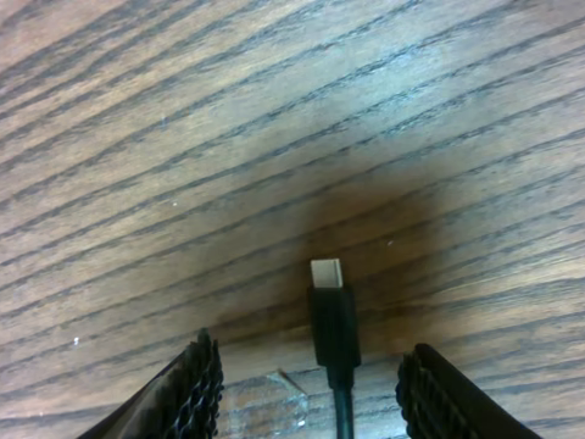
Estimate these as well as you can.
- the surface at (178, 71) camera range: 105 mm.
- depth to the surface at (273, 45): 101 mm.
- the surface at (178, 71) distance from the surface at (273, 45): 26 mm.
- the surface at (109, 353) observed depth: 117 mm.
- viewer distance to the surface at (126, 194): 111 mm.
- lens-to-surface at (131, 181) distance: 110 mm.
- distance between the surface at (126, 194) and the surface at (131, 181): 4 mm.
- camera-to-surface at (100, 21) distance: 107 mm.
